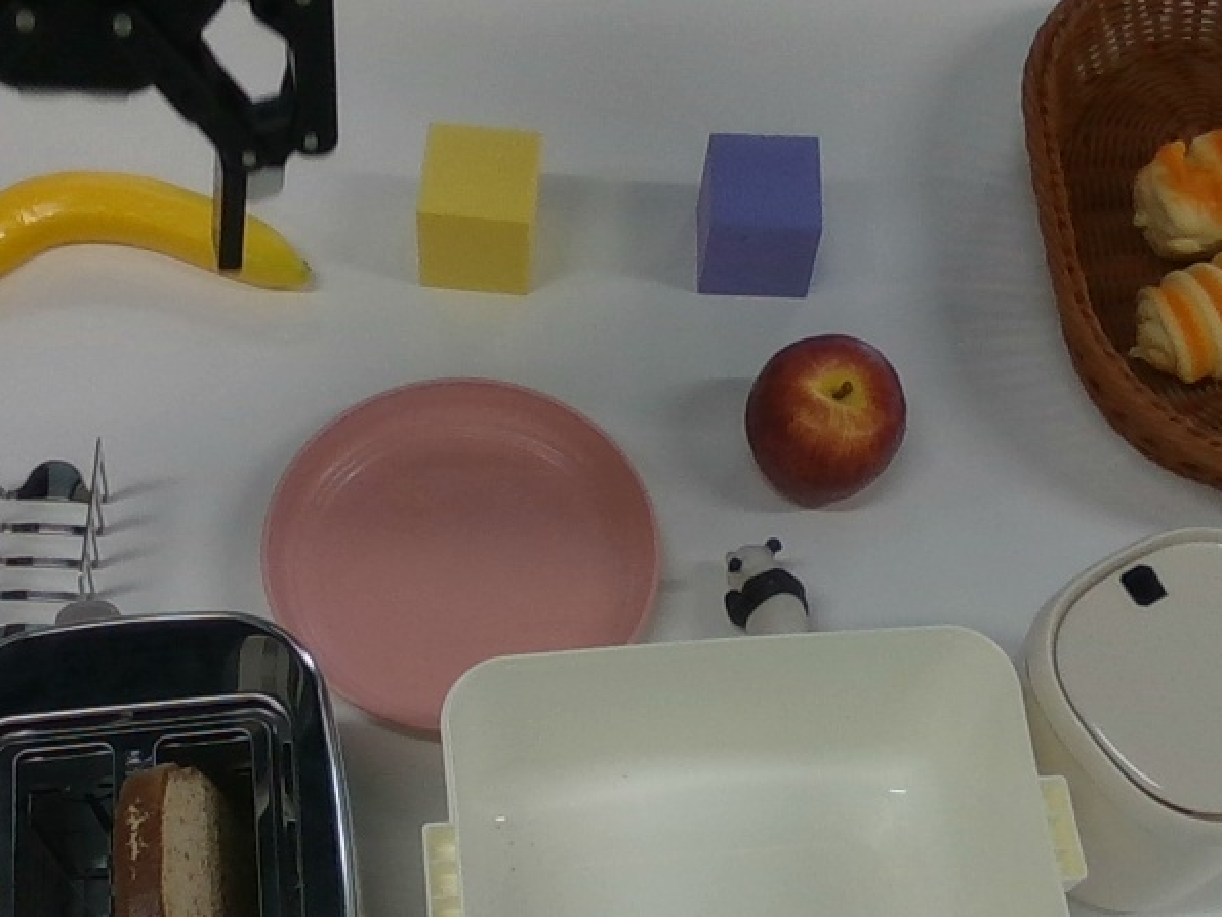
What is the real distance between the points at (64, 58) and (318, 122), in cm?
7.4
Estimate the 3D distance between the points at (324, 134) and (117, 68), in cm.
6.3
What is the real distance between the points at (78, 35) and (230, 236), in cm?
7.9
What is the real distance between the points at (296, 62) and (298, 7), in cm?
1.7
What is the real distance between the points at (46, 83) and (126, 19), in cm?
3.4
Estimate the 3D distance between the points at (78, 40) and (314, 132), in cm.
7.2
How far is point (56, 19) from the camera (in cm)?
50.0
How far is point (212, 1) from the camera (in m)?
0.51
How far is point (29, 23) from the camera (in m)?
0.49
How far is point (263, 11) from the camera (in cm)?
51.7
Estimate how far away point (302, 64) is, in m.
0.52
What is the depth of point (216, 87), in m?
0.53
